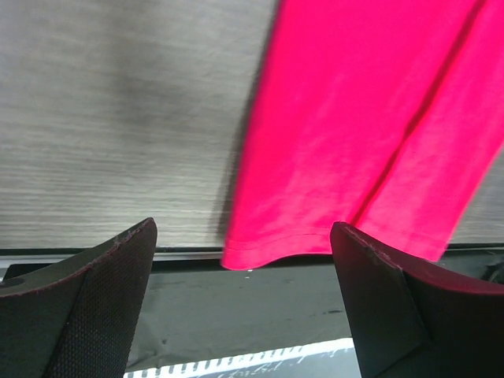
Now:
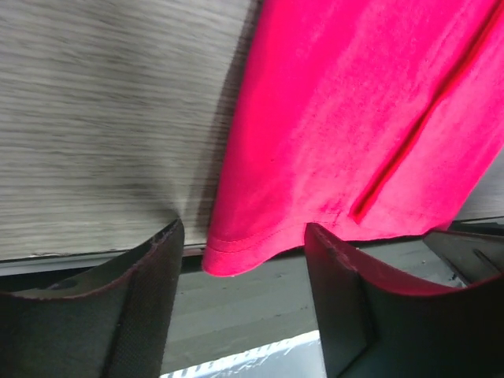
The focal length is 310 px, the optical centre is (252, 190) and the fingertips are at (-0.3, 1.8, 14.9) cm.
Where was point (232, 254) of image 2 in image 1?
[242, 252]
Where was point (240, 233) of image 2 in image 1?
[249, 235]
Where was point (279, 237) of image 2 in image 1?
[281, 243]
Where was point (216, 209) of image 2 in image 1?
[231, 216]
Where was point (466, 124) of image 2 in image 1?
[441, 156]
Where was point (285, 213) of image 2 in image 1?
[286, 225]
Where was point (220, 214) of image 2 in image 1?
[233, 220]
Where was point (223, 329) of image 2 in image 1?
[239, 326]
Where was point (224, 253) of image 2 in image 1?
[236, 250]
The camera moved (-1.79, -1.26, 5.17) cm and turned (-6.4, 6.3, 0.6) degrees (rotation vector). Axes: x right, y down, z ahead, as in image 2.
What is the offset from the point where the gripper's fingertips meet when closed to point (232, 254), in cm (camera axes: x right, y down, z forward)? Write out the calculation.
Match in image 1: (242, 252)
Lens distortion: small
With the camera's turn undone = (242, 252) rotated by (6.4, -6.3, -0.6) degrees = (208, 217)
Shift in y = 217 - 254 = -37 px
Pixels from centre = 217 - 190 = 27 px
Depth = (focal length * move down - pixels from centre * move ahead) / shift = (310 * (-1.26) - 27 * 5.17) / (-37) = (-390.6 - 139.59) / (-37) = -530.19 / (-37) = 14.3 cm
Right of the camera = (x - centre x) * depth / focal length = (232 - 252) * 14.3 / 310 = -0.9 cm
Down from the camera = (y - centre y) * depth / focal length = (254 - 190) * 14.3 / 310 = 3.0 cm
Offset = (right, down, depth) - fingertips = (-0.9, 3.0, 14.3) - (-0.3, 1.8, 14.9) = (-0.6, 1.2, -0.6) cm
Would the fingertips close on that exact spot? yes
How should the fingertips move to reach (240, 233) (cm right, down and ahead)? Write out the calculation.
Match in image 1: (249, 235)
Lens distortion: small
With the camera's turn undone = (249, 235) rotated by (6.4, -6.3, -0.6) degrees = (215, 200)
Shift in y = 200 - 233 = -33 px
Pixels from centre = 200 - 190 = 10 px
Depth = (focal length * move down - pixels from centre * move ahead) / shift = (310 * (-1.26) - 10 * 5.17) / (-33) = (-390.6 - 51.7) / (-33) = -442.3 / (-33) = 13.4 cm
Right of the camera = (x - centre x) * depth / focal length = (240 - 252) * 13.4 / 310 = -0.5 cm
Down from the camera = (y - centre y) * depth / focal length = (233 - 190) * 13.4 / 310 = 1.9 cm
Offset = (right, down, depth) - fingertips = (-0.5, 1.9, 13.4) - (-0.3, 1.8, 14.9) = (-0.2, 0.1, -1.5) cm
Would the fingertips close on that exact spot? maybe
